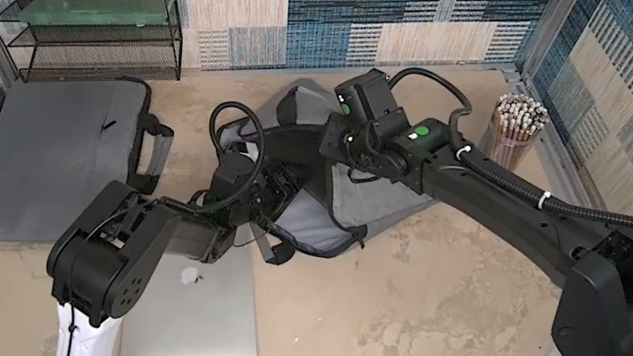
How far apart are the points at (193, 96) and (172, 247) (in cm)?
63.6
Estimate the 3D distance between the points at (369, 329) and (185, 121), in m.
0.559
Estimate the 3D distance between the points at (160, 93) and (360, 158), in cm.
61.1
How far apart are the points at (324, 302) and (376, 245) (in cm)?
13.5
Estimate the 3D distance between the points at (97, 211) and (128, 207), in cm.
4.4
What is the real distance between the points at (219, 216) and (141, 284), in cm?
27.1
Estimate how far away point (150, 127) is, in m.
1.119
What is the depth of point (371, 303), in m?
0.899
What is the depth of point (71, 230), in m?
0.577
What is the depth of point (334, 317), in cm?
88.1
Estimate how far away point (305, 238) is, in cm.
93.6
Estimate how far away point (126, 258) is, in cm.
56.0
